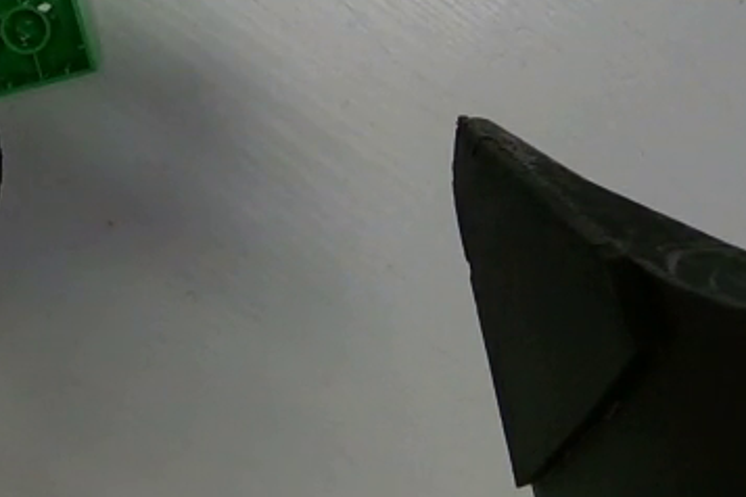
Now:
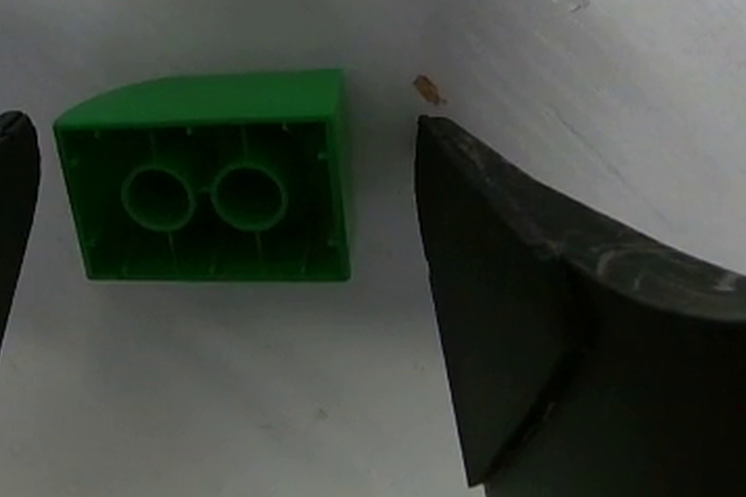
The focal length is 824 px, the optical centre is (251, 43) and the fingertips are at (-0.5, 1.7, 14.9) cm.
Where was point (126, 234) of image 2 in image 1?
out of view
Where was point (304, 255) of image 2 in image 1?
[66, 61]
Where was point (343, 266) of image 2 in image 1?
[91, 61]
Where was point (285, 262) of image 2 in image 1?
[54, 68]
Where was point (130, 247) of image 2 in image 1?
out of view
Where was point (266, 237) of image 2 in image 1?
[40, 54]
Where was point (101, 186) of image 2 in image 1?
out of view
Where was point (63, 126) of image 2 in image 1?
out of view
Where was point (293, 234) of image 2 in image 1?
[56, 46]
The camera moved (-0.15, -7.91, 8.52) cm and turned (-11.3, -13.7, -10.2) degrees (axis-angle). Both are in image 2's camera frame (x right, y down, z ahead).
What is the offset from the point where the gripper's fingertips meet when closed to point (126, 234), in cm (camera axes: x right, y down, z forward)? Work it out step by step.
Same point in image 1: out of view, so can't triangulate
Depth by eye ≈ 14.7 cm
Right of the camera = (x - centre x) * depth / focal length = (126 - 251) * 14.7 / 824 = -2.2 cm
Down from the camera = (y - centre y) * depth / focal length = (234 - 43) * 14.7 / 824 = 3.4 cm
Offset = (right, down, depth) - fingertips = (-2.2, 3.4, 14.7) - (-0.5, 1.7, 14.9) = (-1.7, 1.7, -0.2) cm
If I closed now, would that point be between the fingertips? yes
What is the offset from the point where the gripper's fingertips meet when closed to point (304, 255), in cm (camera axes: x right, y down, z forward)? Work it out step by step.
Same point in image 1: (66, 61)
Lens distortion: small
With the camera's turn undone = (66, 61) rotated by (11.3, 13.7, 10.2) degrees = (278, -117)
Shift in y = -117 - 255 = -372 px
Pixels from centre = -117 - 43 = -160 px
Depth = (focal length * move down - pixels from centre * move ahead) / shift = (824 * (-7.91) - (-160) * 8.52) / (-372) = (-6517.84 - (-1363.2)) / (-372) = -5154.64 / (-372) = 13.9 cm
Right of the camera = (x - centre x) * depth / focal length = (304 - 251) * 13.9 / 824 = 0.9 cm
Down from the camera = (y - centre y) * depth / focal length = (255 - 43) * 13.9 / 824 = 3.6 cm
Offset = (right, down, depth) - fingertips = (0.9, 3.6, 13.9) - (-0.5, 1.7, 14.9) = (1.4, 1.9, -1.0) cm
If I closed now, would that point be between the fingertips? yes
